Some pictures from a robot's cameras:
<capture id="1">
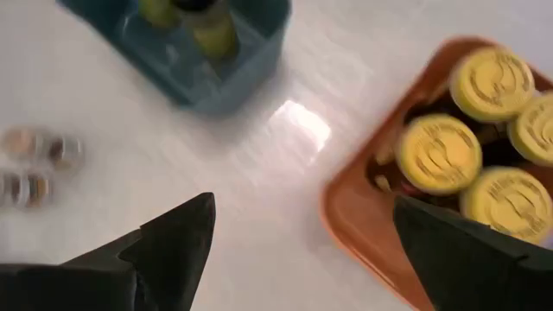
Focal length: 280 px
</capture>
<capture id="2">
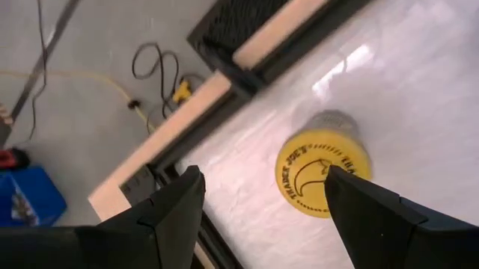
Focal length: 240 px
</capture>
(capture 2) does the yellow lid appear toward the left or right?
right
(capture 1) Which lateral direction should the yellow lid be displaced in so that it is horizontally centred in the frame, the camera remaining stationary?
left
